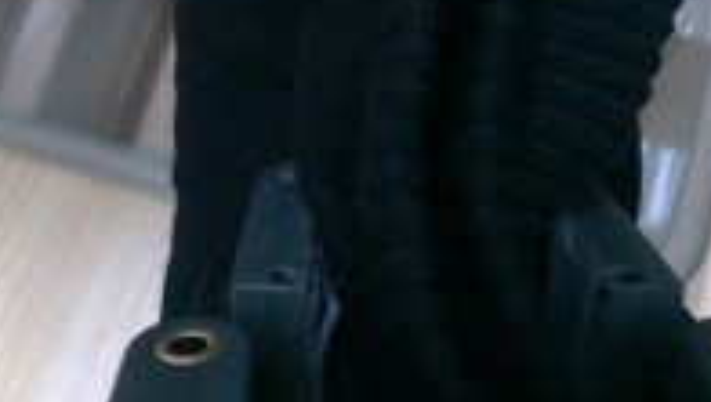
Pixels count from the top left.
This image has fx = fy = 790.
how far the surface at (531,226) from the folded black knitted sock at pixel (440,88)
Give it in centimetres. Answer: 1.9 cm
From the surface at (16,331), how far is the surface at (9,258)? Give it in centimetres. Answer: 2.6 cm
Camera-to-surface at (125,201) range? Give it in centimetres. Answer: 27.5 cm
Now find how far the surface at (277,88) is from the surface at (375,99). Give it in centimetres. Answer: 2.3 cm
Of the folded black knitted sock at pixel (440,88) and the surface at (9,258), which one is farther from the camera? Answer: The surface at (9,258)
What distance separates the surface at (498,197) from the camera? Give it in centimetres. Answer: 8.8 cm
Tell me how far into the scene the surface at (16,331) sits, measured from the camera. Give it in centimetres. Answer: 27.2 cm
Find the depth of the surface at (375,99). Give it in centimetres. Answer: 9.1 cm
